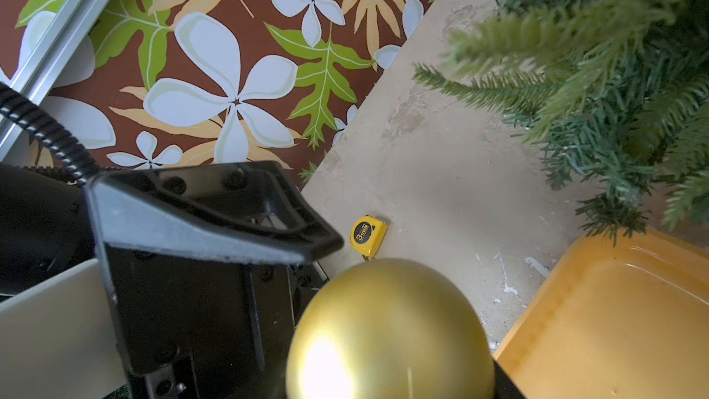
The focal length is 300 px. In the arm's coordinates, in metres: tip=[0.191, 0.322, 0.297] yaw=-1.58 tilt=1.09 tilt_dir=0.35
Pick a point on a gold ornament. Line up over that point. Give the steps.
Gold ornament: at (389, 371)
Spot straight below the gripper: (388, 376)
Offset right in the image ≈ 0.020 m
Offset up in the image ≈ 0.000 m
Image right, in the arm's axes = (cos(yaw), sin(yaw)) = (cos(-1.58), sin(-1.58)) = (-0.009, -1.000)
Image up, in the arm's axes = (-sin(yaw), cos(yaw)) = (1.000, -0.009)
Move = offset right × image right + offset up × image up = 0.020 × (-0.009, -1.000) + 0.000 × (1.000, -0.009) = (0.000, -0.020) m
New position = tip + move = (0.191, 0.322) + (0.000, -0.020) = (0.191, 0.302) m
Length of the move = √(0.000² + (-0.020)²) = 0.02000 m
Already lined up (within 0.02 m)? 0.02000 ≥ 0.02, so no
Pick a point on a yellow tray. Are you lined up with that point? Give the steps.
Yellow tray: at (654, 352)
Spot straight below the gripper: (388, 376)
Offset right in the image ≈ 0.098 m
Offset up in the image ≈ 0.025 m
Image right, in the arm's axes = (cos(yaw), sin(yaw)) = (cos(-1.58), sin(-1.58)) = (-0.009, -1.000)
Image up, in the arm's axes = (-sin(yaw), cos(yaw)) = (1.000, -0.009)
Move = offset right × image right + offset up × image up = 0.098 × (-0.009, -1.000) + 0.025 × (1.000, -0.009) = (0.024, -0.098) m
New position = tip + move = (0.191, 0.322) + (0.024, -0.098) = (0.215, 0.224) m
Length of the move = √(0.024² + (-0.098)²) = 0.101 m
Lined up (within 0.02 m)? 0.101 ≥ 0.02, so no
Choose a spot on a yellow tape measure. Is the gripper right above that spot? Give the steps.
Yellow tape measure: at (369, 230)
Spot straight below the gripper: (388, 376)
Offset right in the image ≈ -0.205 m
Offset up in the image ≈ 0.201 m
Image right, in the arm's axes = (cos(yaw), sin(yaw)) = (cos(-1.58), sin(-1.58)) = (-0.009, -1.000)
Image up, in the arm's axes = (-sin(yaw), cos(yaw)) = (1.000, -0.009)
Move = offset right × image right + offset up × image up = -0.205 × (-0.009, -1.000) + 0.201 × (1.000, -0.009) = (0.203, 0.203) m
New position = tip + move = (0.191, 0.322) + (0.203, 0.203) = (0.394, 0.525) m
Length of the move = √(0.203² + 0.203²) = 0.287 m
Lined up (within 0.02 m)? 0.287 ≥ 0.02, so no
